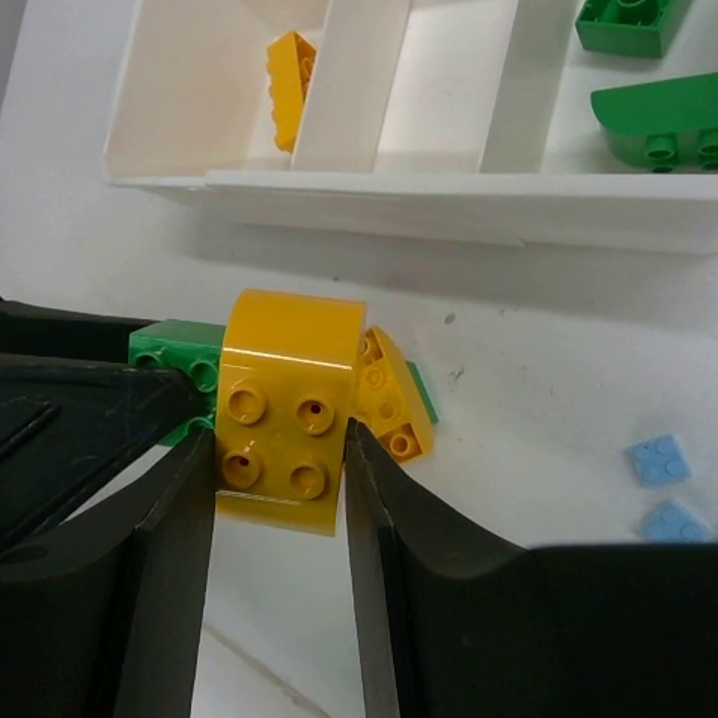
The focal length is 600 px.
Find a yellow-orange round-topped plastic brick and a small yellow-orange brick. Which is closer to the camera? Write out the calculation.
Yellow-orange round-topped plastic brick: pixel (285, 387), depth ≈ 13.6 cm
Small yellow-orange brick: pixel (291, 82), depth ≈ 31.1 cm
Comparison: 13.6 < 31.1
Answer: yellow-orange round-topped plastic brick
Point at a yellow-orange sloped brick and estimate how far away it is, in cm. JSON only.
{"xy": [393, 399], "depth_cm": 26.0}
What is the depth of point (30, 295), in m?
0.518
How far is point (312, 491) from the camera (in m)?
0.139
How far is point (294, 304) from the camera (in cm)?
14.5
